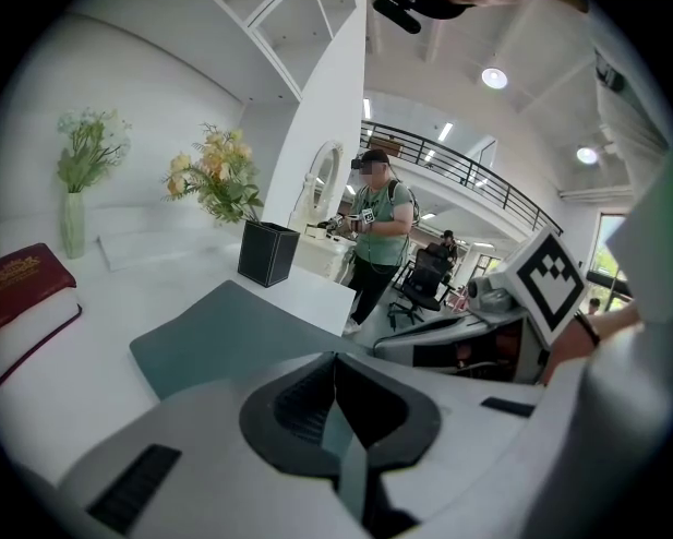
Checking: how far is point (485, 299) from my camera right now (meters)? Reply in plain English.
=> Looks like 0.118 meters.
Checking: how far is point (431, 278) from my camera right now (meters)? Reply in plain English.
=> Looks like 2.256 meters.
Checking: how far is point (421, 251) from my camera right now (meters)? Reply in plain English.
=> Looks like 2.316 meters.
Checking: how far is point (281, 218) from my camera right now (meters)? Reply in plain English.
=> Looks like 1.073 meters.
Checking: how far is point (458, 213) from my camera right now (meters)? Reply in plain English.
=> Looks like 3.795 meters.
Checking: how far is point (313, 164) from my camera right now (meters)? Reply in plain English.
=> Looks like 1.122 meters.
